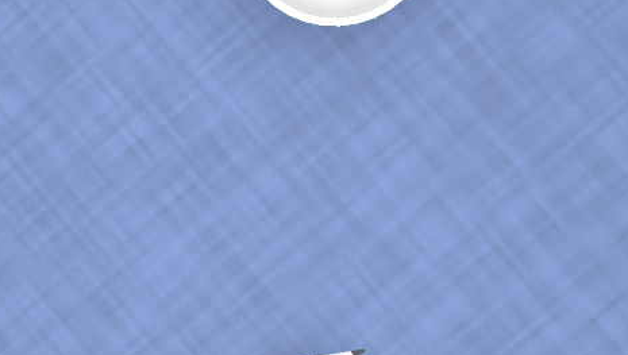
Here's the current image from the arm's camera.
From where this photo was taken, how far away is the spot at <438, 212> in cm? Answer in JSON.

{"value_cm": 29.3}

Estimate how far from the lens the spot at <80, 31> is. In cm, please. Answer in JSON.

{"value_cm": 28.8}

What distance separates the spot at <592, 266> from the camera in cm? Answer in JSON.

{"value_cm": 29.6}

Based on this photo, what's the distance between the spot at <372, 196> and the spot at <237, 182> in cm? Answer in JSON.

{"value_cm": 5.9}

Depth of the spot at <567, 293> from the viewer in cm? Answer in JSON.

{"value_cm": 29.4}

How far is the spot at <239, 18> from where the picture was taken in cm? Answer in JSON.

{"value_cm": 29.3}

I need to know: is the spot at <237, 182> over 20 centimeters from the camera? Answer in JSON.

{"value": true}

